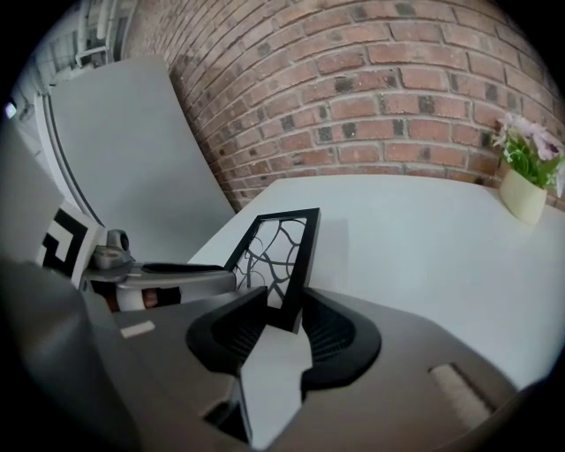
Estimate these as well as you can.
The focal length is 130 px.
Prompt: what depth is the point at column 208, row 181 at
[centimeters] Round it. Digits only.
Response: 54

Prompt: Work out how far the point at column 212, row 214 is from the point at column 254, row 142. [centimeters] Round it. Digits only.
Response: 37

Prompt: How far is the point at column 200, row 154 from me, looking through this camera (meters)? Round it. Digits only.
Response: 0.49

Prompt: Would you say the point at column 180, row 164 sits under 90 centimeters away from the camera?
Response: Yep

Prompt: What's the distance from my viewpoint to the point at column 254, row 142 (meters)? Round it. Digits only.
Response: 0.42

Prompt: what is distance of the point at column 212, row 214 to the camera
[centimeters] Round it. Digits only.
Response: 58

